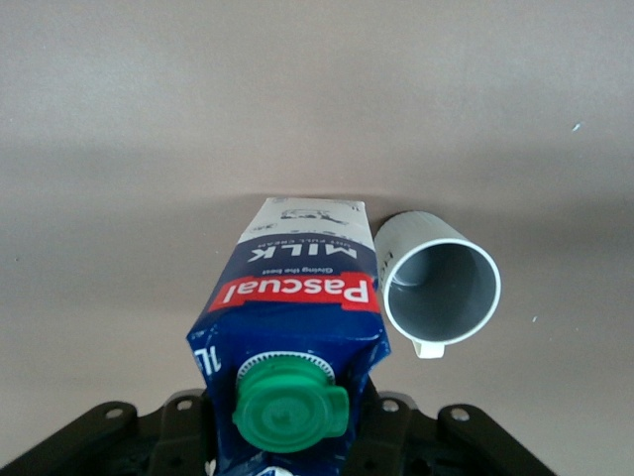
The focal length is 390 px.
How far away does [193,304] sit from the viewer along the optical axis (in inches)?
15.01

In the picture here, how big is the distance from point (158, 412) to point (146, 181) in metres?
0.271

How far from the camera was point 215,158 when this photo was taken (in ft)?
1.108

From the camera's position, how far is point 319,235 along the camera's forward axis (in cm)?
19.6

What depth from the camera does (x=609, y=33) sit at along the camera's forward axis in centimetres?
30.5

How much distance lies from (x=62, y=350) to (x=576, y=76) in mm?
549

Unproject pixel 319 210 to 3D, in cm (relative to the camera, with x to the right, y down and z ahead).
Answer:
(0.0, -2.0, 24.5)

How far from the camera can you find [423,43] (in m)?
0.308

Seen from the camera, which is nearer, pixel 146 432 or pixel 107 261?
pixel 146 432

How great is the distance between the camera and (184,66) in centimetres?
31.6

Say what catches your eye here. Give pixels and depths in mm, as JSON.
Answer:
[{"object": "cup", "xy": [441, 290], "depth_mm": 337}]

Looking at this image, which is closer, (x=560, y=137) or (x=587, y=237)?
(x=560, y=137)

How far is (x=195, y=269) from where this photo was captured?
0.370 metres

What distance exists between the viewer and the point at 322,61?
313 millimetres

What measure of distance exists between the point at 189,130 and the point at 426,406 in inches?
14.42

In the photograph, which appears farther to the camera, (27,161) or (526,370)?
(526,370)

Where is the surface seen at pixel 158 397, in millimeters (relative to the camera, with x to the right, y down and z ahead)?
(-176, 169, 416)

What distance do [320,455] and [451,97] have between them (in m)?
0.294
